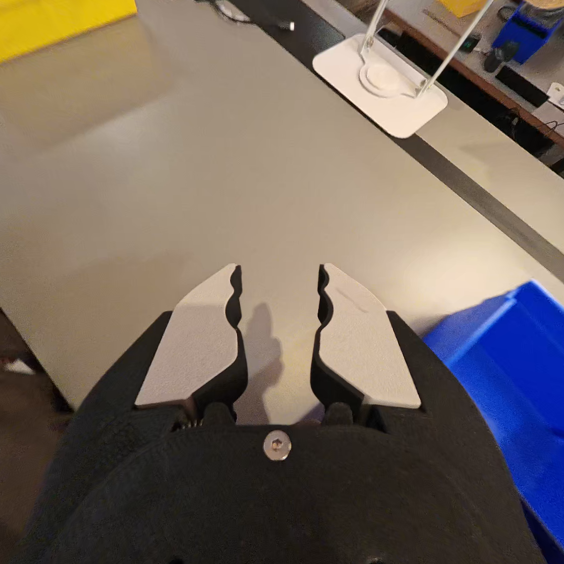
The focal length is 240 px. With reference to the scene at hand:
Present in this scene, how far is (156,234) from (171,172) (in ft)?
0.325

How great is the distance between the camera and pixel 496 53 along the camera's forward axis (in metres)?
1.126

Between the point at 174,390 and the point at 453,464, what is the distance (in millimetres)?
68

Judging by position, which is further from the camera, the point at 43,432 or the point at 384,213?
the point at 384,213

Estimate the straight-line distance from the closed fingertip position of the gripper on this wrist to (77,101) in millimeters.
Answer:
452

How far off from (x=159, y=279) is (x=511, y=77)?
1780 millimetres

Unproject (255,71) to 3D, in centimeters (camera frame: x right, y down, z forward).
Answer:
(-4.7, -36.5, 41.0)

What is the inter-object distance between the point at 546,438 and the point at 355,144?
46.6 centimetres

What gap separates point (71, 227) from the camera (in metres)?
0.298

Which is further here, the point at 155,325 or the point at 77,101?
the point at 77,101

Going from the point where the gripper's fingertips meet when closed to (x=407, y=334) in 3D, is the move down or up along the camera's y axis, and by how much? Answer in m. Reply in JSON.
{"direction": "down", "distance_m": 0.027}

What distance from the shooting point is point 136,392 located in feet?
0.210

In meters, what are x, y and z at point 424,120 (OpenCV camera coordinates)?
(0.250, -0.284, 0.417)

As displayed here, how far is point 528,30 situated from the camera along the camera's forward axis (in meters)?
1.196

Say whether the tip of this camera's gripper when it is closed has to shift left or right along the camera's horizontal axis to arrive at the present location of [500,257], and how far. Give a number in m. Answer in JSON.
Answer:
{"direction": "right", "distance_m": 0.329}

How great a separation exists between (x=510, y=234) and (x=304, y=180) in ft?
1.087

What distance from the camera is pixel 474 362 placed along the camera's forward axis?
0.300 metres

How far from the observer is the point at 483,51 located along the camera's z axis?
4.024ft

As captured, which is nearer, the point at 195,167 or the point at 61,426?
the point at 61,426

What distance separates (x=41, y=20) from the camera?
1.144 feet

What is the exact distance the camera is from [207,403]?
0.216 ft

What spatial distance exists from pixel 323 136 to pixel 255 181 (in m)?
0.144

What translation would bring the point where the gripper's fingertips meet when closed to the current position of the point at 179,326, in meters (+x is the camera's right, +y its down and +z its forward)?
(-0.036, 0.024, -0.059)

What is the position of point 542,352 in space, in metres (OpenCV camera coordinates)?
(0.276, 0.074, 0.250)

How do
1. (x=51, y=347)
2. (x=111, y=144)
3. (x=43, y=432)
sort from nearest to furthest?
(x=43, y=432)
(x=51, y=347)
(x=111, y=144)

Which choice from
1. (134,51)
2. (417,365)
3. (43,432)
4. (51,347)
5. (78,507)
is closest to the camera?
(78,507)

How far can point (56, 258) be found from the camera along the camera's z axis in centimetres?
28.5
